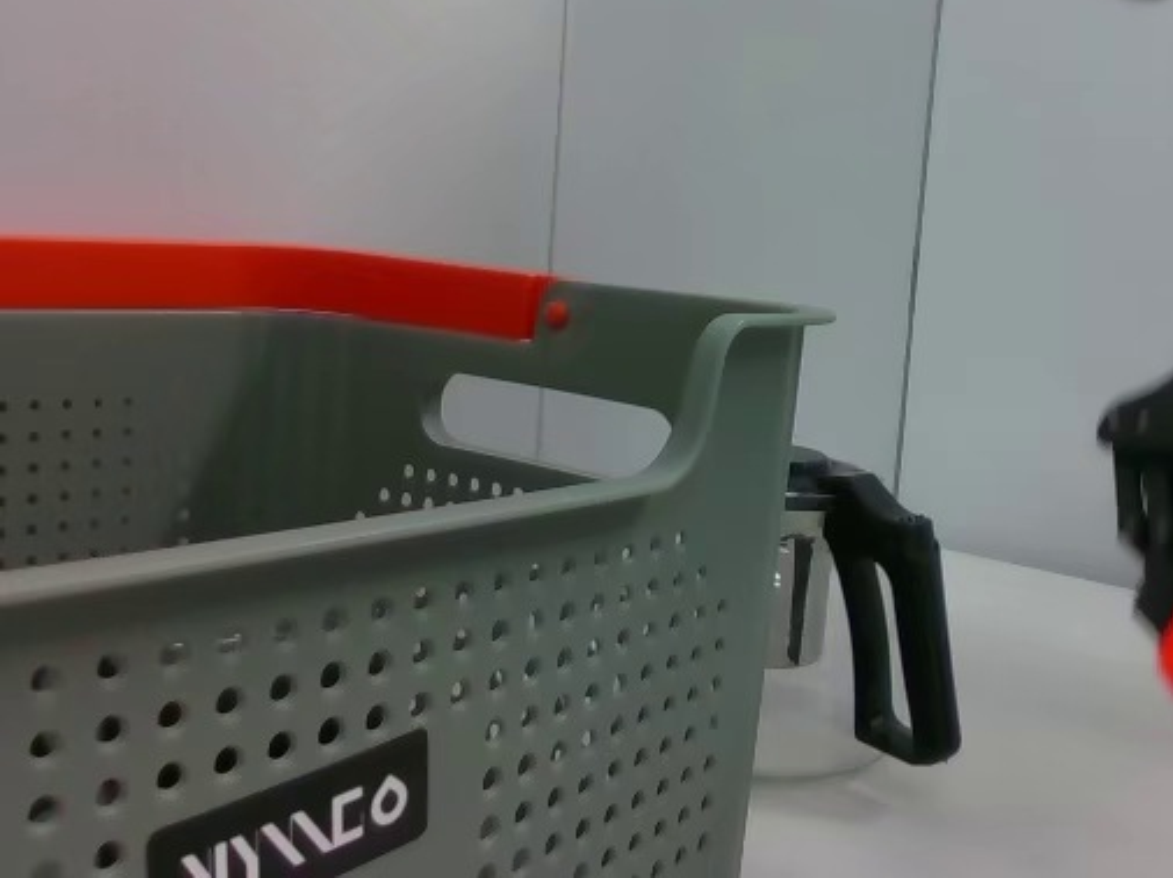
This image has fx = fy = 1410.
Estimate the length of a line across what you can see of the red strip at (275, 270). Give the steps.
True size ~ 2.2 cm
Opposite edges: (273, 307), (277, 247)
Apparent size = sqrt((277 - 273)**2 + (307 - 247)**2) = 60 px
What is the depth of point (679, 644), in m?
0.342
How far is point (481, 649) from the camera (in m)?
0.284
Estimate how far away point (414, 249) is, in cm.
59.8
